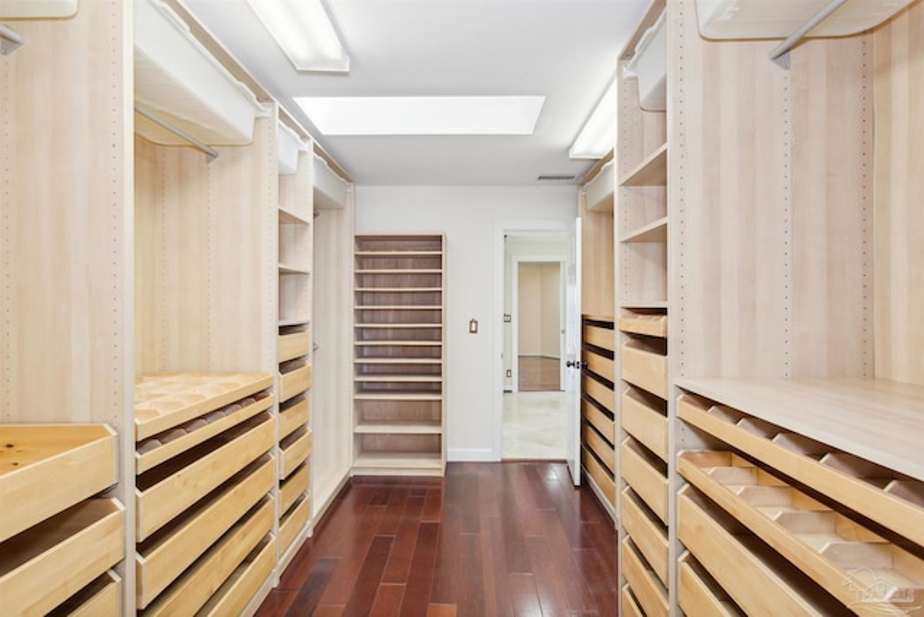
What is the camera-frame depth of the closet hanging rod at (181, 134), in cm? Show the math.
Edges: (134, 104), (215, 159)
Actual size across the line of sight ≈ 39.0 cm
Size in the image = √((215 − 134)² + (159 − 104)²) = 98 px
Focal length ≈ 500 px
Distance = focal length × actual size / size in the image = 500 × 39.0 / 98 = 199.0 cm
